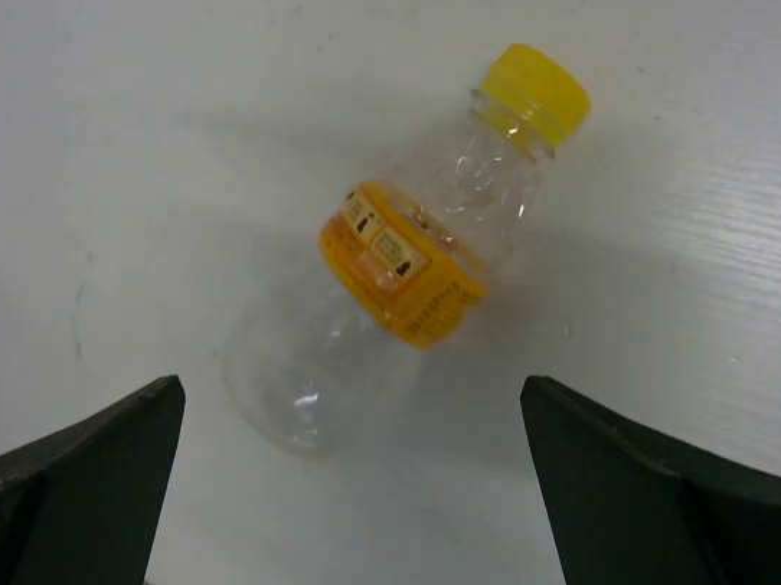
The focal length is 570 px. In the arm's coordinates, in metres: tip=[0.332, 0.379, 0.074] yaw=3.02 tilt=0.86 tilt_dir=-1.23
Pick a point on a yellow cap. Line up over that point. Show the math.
Yellow cap: pixel (542, 95)
Spot straight below the gripper: (447, 341)
Error right in the picture ~ 0.039 m
Error up in the picture ~ 0.080 m
Picture right, in the arm's axes = (cos(yaw), sin(yaw)) = (cos(3.02), sin(3.02)) = (-0.993, 0.121)
Picture up, in the arm's axes = (-sin(yaw), cos(yaw)) = (-0.121, -0.993)
Move = error right * picture right + error up * picture up = 0.039 * (-0.993, 0.121) + 0.080 * (-0.121, -0.993) = (-0.048, -0.075) m
Target = tip + move = (0.332, 0.379) + (-0.048, -0.075) = (0.284, 0.304) m
Length of the move = sqrt((-0.048)**2 + (-0.075)**2) = 0.089 m
Lined up to begin with (within 0.02 m)? 0.089 >= 0.02, so no
